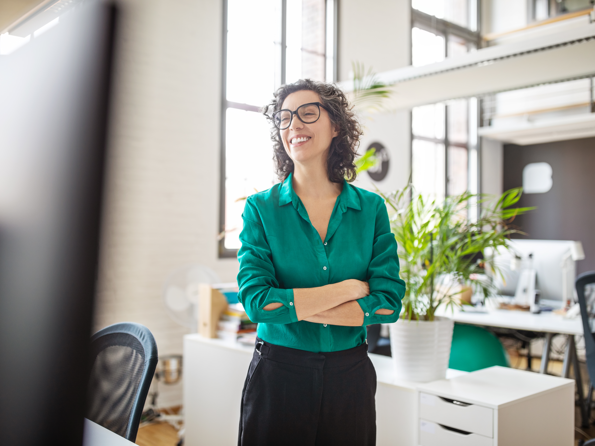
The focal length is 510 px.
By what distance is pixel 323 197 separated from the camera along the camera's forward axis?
1.51m

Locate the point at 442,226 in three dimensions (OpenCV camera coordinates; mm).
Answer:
(618, 16, 2172)

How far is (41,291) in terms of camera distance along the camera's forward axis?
0.66 meters

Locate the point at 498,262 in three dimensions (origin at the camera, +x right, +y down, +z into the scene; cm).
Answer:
(159, 32, 403)

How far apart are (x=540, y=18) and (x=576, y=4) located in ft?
1.74

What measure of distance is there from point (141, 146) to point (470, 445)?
308 centimetres

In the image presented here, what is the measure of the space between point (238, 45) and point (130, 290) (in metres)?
2.46

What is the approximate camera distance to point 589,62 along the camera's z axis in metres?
3.52

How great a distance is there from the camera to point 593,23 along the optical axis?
3.05 m

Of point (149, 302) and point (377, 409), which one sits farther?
point (149, 302)

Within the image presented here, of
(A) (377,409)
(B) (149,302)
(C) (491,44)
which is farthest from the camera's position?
(C) (491,44)

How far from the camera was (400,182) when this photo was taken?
647cm

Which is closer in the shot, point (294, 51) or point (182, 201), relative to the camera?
point (182, 201)

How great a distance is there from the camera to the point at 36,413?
2.08ft

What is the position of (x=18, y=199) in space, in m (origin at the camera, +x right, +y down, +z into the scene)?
(-1.72, -0.14, 3.11)

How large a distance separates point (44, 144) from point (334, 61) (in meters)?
3.44

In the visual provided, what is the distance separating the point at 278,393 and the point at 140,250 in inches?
109

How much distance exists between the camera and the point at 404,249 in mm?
2593

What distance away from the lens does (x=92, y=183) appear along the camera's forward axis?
2.91 metres

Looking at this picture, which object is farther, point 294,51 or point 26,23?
point 294,51

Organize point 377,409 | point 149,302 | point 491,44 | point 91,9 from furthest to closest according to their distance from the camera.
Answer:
point 491,44
point 149,302
point 91,9
point 377,409

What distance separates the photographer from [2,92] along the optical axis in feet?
9.65

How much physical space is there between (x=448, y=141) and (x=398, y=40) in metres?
1.76
